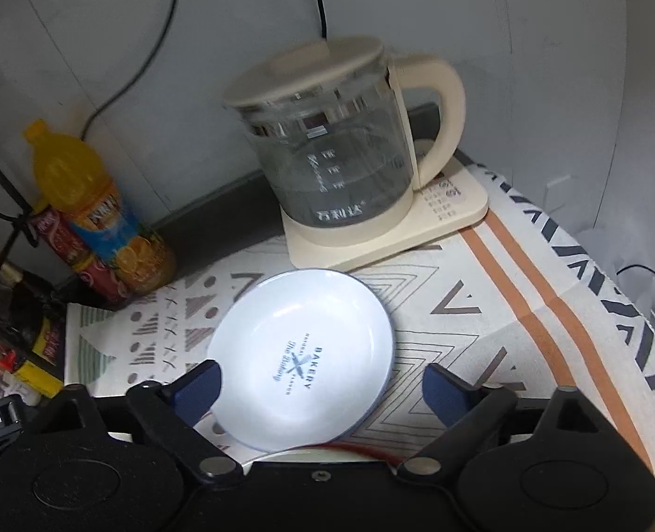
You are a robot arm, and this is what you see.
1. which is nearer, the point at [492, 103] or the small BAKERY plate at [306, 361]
The small BAKERY plate at [306, 361].
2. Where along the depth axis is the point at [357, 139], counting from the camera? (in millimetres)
267 millimetres.
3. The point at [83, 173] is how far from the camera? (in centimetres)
30.9 centimetres.
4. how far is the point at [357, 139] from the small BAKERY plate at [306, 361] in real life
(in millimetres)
195 millimetres.
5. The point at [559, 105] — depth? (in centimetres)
50.7 centimetres.
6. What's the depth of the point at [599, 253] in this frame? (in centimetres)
71.4 centimetres.
